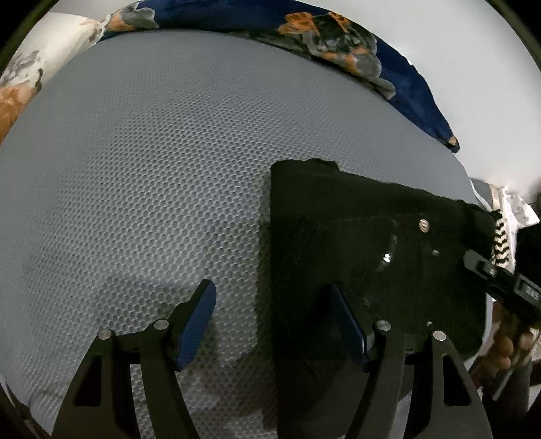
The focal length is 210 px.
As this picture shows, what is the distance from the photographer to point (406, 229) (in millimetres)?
130

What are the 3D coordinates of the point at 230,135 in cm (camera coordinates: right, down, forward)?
(-3.6, -8.2, 16.8)

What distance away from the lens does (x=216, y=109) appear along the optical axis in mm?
177

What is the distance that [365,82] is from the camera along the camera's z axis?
34.4cm

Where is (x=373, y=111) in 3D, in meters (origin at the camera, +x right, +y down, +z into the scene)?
(0.187, -0.215, 0.303)

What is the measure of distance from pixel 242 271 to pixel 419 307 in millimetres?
128

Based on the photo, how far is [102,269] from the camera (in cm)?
10.1

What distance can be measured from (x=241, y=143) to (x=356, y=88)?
326mm

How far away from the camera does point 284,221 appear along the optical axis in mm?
129

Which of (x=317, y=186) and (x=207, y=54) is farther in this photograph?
(x=207, y=54)

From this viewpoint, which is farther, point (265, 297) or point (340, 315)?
point (265, 297)

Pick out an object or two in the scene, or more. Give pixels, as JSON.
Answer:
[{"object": "dark blue floral blanket", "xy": [338, 37]}]

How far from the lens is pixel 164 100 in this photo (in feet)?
0.535

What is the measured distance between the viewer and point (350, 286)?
0.114 m

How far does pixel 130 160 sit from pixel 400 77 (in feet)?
1.671

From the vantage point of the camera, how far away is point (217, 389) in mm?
97

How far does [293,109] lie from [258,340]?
0.234 metres
